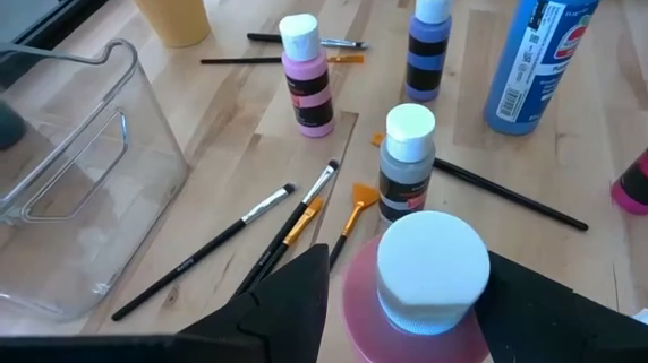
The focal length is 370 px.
Query: If this photo were mirrored horizontally, which would appear on the left, the tall pink bottle near <303, 55> or the small dark bottle near <426, 41>?
Result: The small dark bottle.
Query: With the origin at the small dark bottle near <426, 41> and x increasing to the left in the image, is the tall pink bottle near <303, 55>'s x coordinate negative or positive?
Result: Positive.
